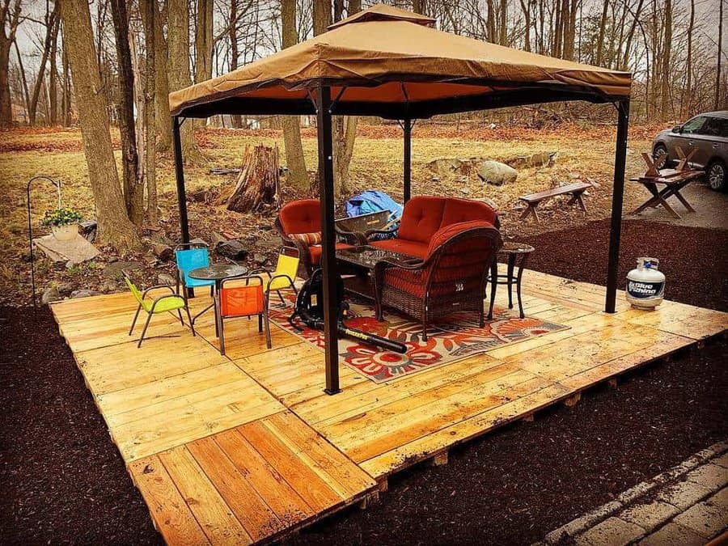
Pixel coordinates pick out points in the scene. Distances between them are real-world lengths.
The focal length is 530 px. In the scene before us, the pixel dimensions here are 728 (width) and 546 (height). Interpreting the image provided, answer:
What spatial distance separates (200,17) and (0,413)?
12186mm

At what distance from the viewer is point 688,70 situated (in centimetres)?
130

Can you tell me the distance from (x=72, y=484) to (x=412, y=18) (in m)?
4.17

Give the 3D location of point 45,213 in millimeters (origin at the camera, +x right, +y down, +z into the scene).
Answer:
(-4633, -871, 7742)

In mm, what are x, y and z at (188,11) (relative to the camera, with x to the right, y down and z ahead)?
(-3793, -5633, 11469)

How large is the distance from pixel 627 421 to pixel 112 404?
3.11 m

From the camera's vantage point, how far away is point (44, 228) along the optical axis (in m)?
7.42

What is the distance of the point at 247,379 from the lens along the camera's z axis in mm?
3578

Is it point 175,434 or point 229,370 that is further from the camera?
point 229,370

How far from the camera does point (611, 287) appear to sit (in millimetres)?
4789

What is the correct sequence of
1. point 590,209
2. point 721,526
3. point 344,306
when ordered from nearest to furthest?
point 721,526 < point 344,306 < point 590,209

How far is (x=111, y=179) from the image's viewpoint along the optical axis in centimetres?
678

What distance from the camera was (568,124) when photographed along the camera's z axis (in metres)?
17.2

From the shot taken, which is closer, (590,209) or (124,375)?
(124,375)

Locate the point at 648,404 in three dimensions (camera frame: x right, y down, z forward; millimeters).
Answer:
(1793, 831, 3354)

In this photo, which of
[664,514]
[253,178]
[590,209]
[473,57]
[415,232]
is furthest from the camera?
[590,209]

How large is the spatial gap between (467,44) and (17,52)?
3.34 m

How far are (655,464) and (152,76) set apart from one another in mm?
8225

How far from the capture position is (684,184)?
31.1ft

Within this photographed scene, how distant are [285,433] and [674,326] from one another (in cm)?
344

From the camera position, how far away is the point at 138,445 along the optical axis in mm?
2781

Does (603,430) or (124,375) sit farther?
(124,375)

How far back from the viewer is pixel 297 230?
5.75m
